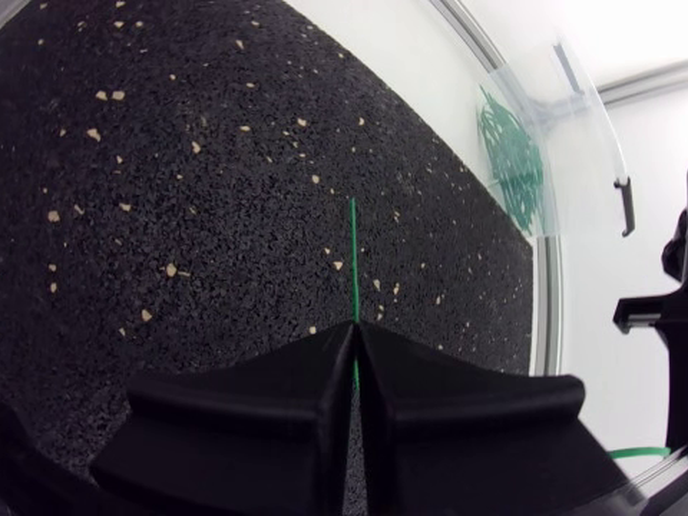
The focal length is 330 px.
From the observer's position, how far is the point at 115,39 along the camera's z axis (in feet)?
0.34

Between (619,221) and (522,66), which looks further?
(522,66)

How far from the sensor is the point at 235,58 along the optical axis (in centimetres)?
15.3

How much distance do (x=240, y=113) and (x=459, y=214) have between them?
213mm

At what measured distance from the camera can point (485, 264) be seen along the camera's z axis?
30.8cm

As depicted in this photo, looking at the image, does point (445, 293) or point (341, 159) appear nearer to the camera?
point (341, 159)

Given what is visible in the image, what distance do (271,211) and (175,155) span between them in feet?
0.18

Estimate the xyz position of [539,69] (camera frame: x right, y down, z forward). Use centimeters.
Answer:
(26.7, -25.7, 33.2)

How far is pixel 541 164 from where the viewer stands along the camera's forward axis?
0.30m

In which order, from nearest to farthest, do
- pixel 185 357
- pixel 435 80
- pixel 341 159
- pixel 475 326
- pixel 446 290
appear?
pixel 185 357 → pixel 341 159 → pixel 446 290 → pixel 475 326 → pixel 435 80

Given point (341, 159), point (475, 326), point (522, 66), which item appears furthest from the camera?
point (522, 66)

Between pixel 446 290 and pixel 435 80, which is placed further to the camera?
pixel 435 80

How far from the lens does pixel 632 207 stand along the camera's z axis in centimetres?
25.5

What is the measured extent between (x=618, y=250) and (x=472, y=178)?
1.181ft

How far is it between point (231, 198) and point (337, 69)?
133mm

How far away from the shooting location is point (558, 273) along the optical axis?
46.6 centimetres

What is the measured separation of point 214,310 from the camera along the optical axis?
5.19 inches

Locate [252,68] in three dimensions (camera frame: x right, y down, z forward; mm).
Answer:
(-54, -109, 160)

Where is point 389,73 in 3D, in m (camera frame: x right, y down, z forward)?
(0.041, -0.171, 0.266)

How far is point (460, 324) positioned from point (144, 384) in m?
0.26

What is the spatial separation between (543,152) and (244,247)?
0.33 metres

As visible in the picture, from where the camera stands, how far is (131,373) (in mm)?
102

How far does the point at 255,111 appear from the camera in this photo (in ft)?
0.52
